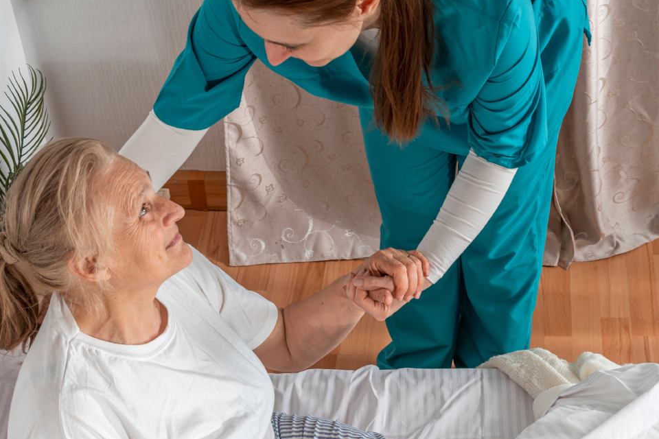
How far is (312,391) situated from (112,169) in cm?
62

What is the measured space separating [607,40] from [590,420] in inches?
51.4

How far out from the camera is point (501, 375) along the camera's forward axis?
5.57ft

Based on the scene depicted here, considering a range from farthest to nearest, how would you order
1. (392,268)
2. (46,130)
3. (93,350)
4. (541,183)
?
(46,130), (541,183), (392,268), (93,350)

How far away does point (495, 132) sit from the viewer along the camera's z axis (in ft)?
5.10

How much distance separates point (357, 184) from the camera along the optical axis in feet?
8.59

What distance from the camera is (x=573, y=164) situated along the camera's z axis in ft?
8.32

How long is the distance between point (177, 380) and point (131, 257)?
0.60 ft

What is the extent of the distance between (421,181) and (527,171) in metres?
0.21

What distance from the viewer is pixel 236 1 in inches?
51.4

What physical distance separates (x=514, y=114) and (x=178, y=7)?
3.89ft

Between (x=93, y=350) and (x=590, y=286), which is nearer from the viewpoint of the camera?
(x=93, y=350)

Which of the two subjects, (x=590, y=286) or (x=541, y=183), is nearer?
(x=541, y=183)

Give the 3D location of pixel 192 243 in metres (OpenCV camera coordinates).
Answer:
(-0.37, 0.07, 2.77)

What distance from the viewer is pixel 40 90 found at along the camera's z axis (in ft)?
7.25

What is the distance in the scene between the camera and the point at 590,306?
2450mm

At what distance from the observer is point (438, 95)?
151 centimetres

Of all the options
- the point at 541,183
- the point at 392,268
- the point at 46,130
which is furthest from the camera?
the point at 46,130

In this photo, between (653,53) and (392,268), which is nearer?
(392,268)

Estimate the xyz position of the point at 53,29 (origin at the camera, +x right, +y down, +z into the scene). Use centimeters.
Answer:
(-66, -46, 252)

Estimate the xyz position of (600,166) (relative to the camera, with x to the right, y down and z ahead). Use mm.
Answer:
(681, -134, 2507)

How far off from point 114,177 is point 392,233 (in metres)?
0.85

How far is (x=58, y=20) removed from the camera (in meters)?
2.51
